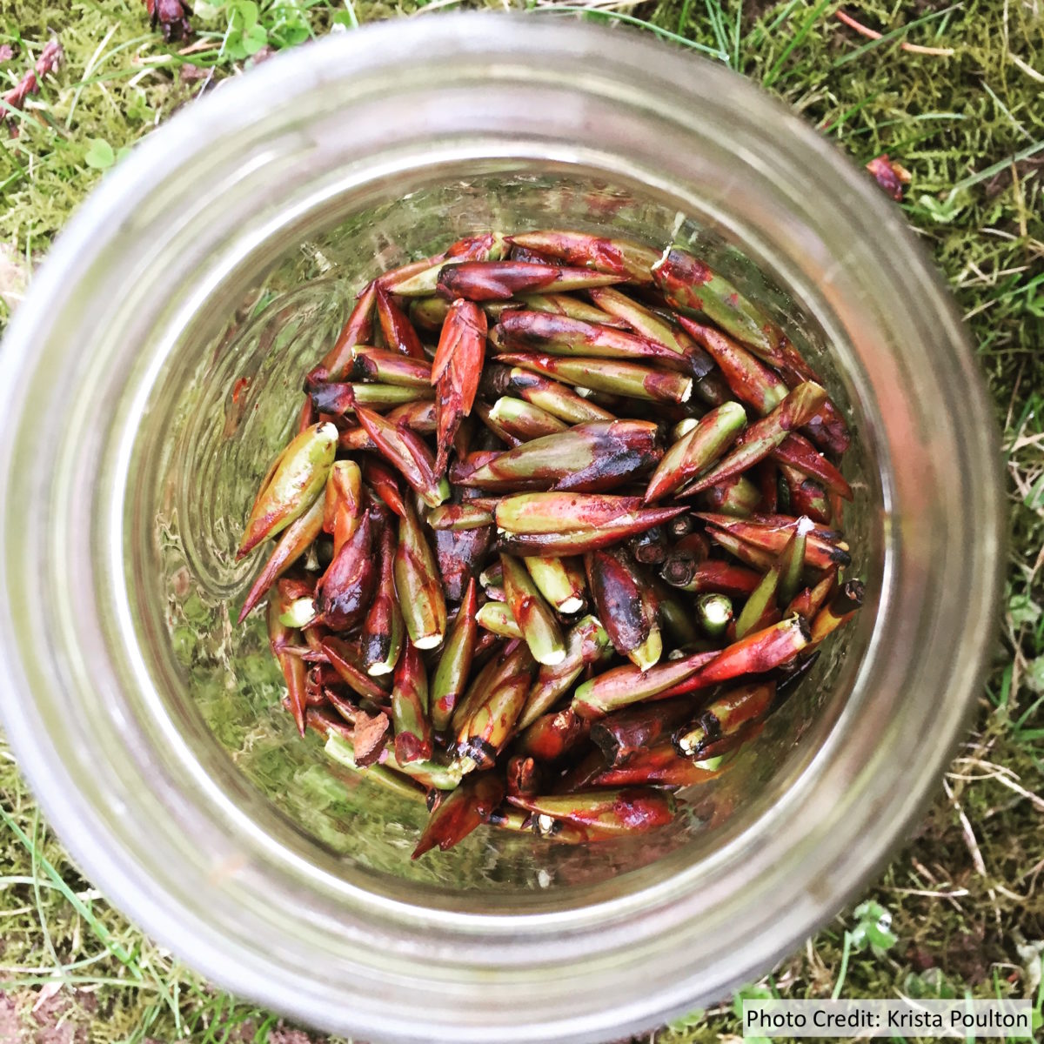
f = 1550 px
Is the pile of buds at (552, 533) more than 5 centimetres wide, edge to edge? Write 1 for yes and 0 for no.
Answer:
1
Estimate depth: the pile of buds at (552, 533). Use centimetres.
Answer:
The pile of buds at (552, 533) appears at a camera distance of 17.3 centimetres.
